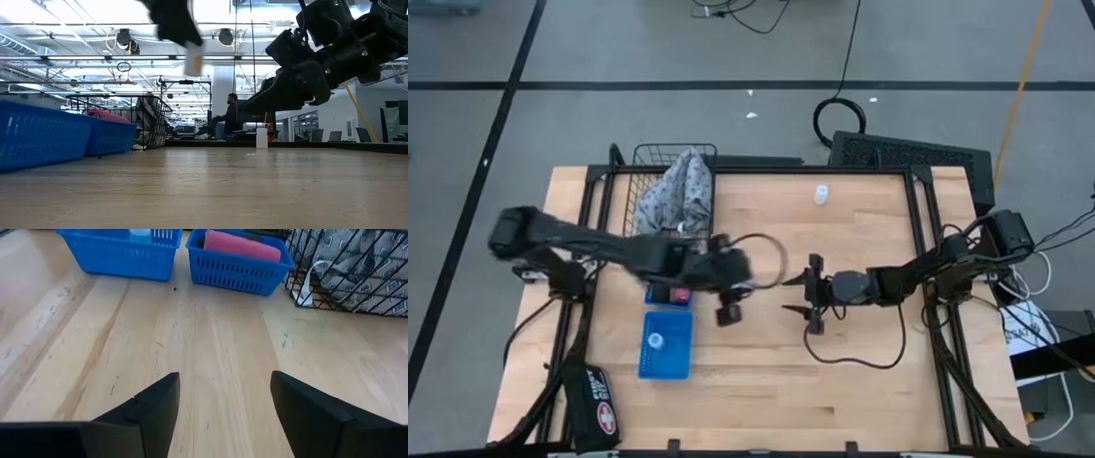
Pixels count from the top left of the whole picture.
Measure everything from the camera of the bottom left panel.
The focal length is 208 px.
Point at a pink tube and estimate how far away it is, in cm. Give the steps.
Location: (242, 243)
Endpoints: (205, 239), (279, 253)
Size in pixels = √((279 − 205)² + (253 − 239)²) = 75 px
Actual size ≈ 10.4 cm
Depth = focal length × actual size / size in pixels = 208 × 10.4 / 75 = 28.8 cm
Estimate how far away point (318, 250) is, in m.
0.341
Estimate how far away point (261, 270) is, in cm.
28.5
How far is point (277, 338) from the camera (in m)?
0.256
